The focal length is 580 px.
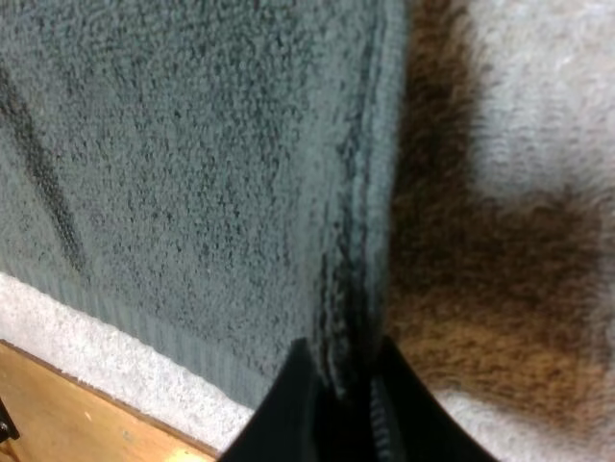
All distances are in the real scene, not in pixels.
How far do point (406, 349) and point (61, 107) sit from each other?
11.6cm

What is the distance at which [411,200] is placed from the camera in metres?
0.110

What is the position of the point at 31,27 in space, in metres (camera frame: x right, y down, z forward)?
(-0.075, -0.057, 0.157)

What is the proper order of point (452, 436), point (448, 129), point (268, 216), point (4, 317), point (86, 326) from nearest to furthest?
point (452, 436) < point (448, 129) < point (268, 216) < point (86, 326) < point (4, 317)

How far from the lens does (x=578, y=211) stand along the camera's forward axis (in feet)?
0.300

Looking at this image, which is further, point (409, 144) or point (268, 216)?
point (268, 216)

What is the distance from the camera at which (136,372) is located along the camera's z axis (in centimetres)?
22.0

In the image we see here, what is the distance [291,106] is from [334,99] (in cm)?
1.2

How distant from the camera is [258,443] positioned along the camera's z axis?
73mm

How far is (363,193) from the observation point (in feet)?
0.356

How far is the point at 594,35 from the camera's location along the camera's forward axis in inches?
3.15

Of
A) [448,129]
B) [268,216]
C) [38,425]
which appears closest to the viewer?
[448,129]

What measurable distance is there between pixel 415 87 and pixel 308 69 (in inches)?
0.82

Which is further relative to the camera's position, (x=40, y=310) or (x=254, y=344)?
(x=40, y=310)

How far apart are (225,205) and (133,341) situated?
0.093 m

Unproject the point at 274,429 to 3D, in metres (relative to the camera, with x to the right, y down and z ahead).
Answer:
(-0.005, 0.024, 0.076)

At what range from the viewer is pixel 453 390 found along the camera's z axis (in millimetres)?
125

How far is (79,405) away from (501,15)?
0.261 meters

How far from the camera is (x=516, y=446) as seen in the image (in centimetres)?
12.2

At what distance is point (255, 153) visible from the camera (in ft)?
0.414

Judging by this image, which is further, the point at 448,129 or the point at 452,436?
the point at 448,129

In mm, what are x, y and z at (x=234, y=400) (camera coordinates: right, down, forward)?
(-25, 50, 183)
